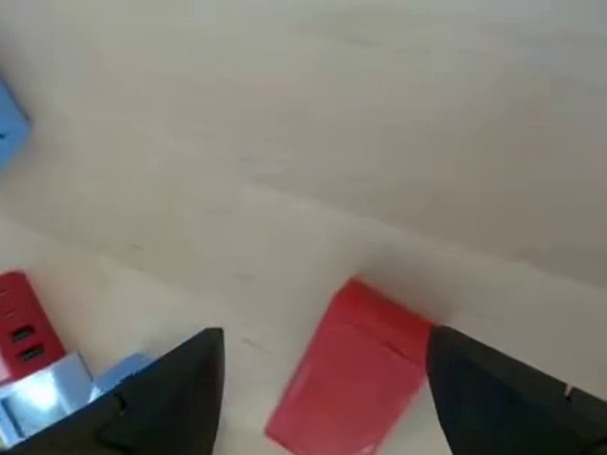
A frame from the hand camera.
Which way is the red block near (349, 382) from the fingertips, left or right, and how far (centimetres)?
Right 0.9 cm
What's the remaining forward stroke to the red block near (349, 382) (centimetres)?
Roughly 3.0 cm
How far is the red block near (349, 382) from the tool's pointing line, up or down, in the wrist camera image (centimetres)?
Down 2.9 cm
